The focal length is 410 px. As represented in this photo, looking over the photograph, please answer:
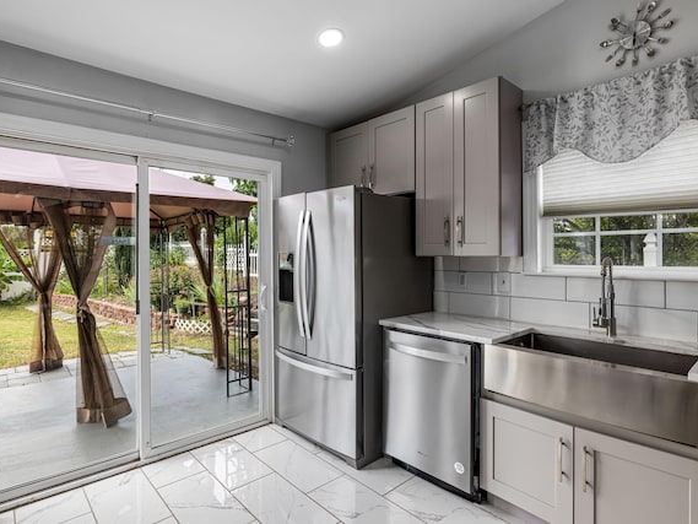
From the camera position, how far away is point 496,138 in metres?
2.43

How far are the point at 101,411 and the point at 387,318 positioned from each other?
190 centimetres

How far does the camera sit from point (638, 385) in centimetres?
165

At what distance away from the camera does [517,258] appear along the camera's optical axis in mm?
2698

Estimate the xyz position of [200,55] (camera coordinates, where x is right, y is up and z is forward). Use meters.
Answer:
(-0.88, 1.22, 2.44)

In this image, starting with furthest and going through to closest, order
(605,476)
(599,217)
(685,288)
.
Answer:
(599,217) → (685,288) → (605,476)

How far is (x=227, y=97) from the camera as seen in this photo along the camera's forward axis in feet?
9.58

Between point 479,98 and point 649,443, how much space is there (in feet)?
6.43

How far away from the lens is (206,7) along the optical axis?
2.08m

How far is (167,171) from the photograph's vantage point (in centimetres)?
279

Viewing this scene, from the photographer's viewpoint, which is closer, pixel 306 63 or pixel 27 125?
pixel 27 125

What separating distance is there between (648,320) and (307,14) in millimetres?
2458

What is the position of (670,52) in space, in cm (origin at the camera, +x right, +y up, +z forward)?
(164, 107, 212)

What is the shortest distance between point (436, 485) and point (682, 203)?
2011 mm

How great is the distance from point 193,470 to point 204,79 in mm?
2492

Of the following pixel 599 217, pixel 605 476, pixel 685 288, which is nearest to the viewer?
pixel 605 476

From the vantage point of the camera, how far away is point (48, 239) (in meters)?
2.36

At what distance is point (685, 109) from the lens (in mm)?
1977

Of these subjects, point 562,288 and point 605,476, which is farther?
point 562,288

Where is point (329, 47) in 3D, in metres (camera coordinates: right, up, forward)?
(-0.12, 1.32, 2.52)

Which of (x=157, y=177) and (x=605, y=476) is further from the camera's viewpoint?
(x=157, y=177)

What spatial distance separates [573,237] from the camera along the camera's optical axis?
2.54m

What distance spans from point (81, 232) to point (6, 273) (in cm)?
42
